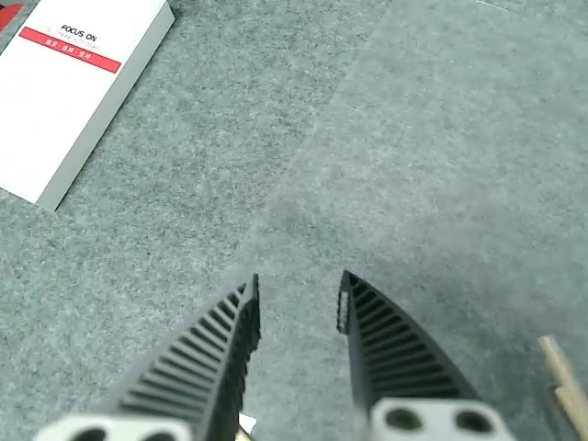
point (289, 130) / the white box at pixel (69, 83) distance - 165 millimetres.
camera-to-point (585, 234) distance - 267 millimetres.
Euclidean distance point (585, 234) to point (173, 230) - 273 millimetres.
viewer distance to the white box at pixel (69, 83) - 304 millimetres.
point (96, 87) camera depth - 302 millimetres.
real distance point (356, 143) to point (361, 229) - 63 millimetres.
